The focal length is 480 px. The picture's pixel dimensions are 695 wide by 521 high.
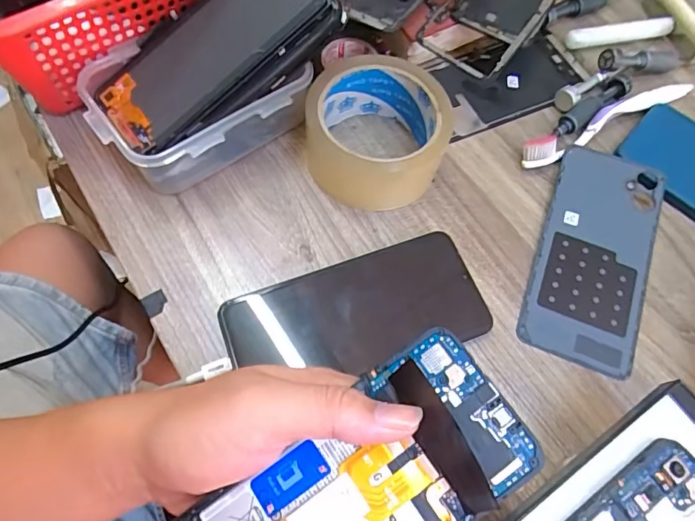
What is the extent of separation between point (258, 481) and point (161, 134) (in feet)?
0.692

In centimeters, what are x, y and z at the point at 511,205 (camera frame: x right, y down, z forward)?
(11.9, -4.0, 34.5)

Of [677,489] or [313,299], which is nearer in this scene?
[677,489]

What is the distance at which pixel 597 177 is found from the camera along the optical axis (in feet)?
1.151

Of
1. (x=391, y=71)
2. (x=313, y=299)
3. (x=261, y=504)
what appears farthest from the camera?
(x=391, y=71)

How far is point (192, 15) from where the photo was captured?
317 mm

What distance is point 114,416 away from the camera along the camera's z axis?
0.779 ft

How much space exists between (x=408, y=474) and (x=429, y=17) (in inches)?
12.58

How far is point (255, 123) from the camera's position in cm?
34.1

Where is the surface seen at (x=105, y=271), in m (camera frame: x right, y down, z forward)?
(-0.305, 0.014, 0.599)

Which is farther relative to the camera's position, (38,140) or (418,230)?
(38,140)

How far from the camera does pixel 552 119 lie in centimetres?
38.3

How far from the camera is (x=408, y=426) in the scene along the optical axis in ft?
0.622

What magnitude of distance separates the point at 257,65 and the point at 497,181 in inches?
7.44

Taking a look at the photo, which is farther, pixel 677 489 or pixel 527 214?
pixel 527 214

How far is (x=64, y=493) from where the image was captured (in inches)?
9.79

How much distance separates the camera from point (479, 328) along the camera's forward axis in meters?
0.302

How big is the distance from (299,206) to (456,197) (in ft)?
0.376

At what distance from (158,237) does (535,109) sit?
306mm

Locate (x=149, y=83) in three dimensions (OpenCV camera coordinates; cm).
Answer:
(-13.1, -11.7, 31.4)

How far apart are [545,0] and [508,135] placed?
0.390 feet

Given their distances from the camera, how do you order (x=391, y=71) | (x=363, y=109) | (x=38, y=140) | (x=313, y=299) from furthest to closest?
(x=38, y=140) > (x=363, y=109) > (x=391, y=71) > (x=313, y=299)

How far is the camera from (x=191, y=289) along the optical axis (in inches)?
12.08
